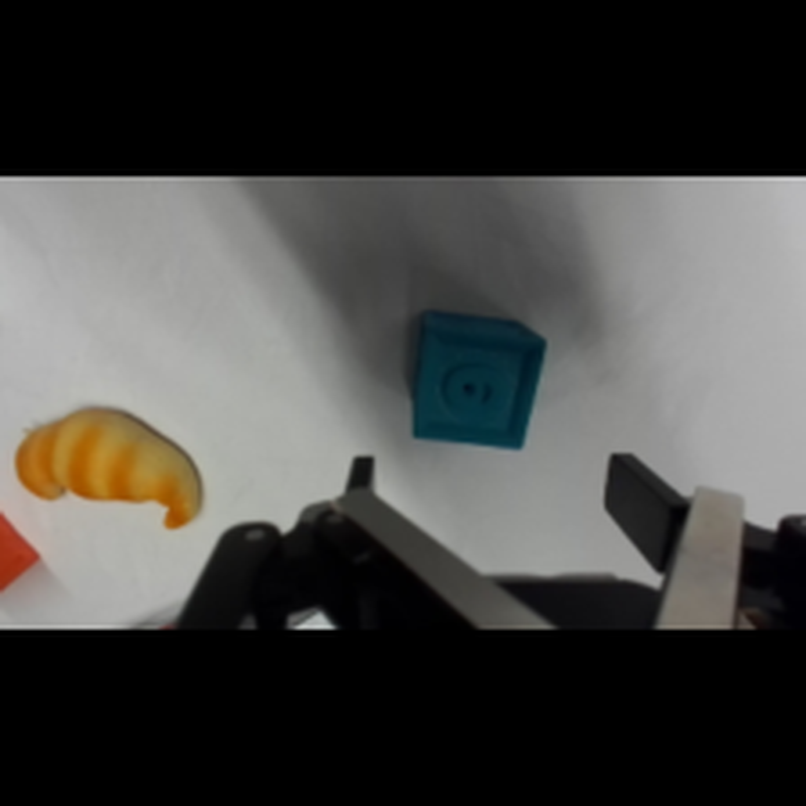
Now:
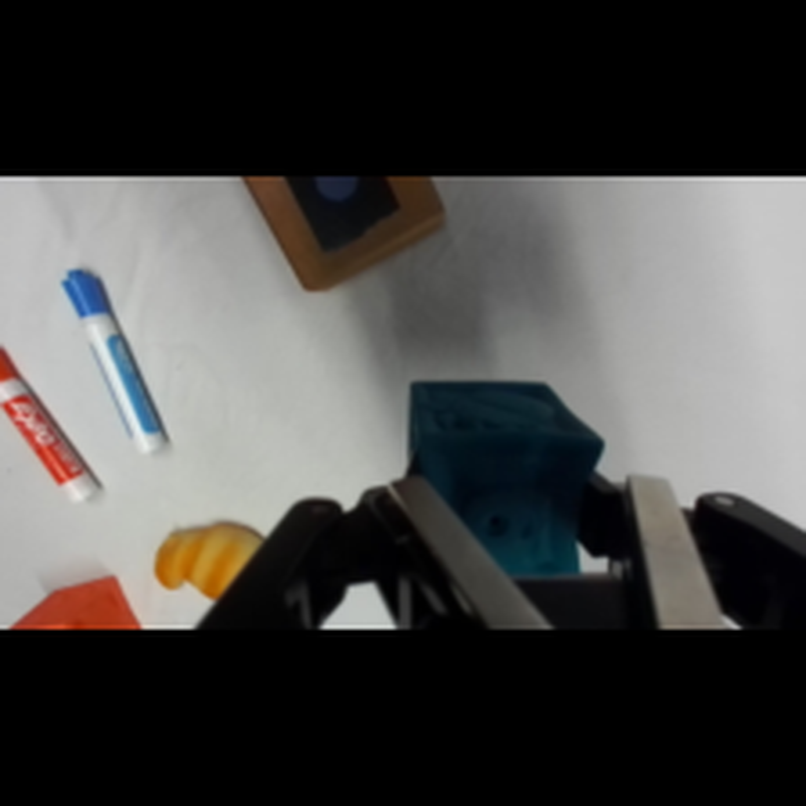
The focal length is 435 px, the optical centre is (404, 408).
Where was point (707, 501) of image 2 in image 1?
on the gripper
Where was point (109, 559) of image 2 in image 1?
out of view
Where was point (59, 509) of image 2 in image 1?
out of view
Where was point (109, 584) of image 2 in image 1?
out of view
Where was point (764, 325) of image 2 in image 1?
out of view
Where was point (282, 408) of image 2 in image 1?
[111, 241]
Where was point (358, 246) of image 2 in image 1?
out of view
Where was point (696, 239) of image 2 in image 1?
out of view
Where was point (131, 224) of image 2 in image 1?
out of view
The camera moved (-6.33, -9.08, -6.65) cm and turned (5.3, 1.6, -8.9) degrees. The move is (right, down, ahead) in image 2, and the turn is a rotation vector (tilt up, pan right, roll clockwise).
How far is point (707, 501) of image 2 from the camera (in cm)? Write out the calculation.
Same point in image 1: it moves with the camera, so can't triangulate
Estimated depth ~ 10.7 cm
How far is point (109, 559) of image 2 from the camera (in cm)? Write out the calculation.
Same point in image 1: out of view, so can't triangulate
Estimated depth ~ 33.4 cm
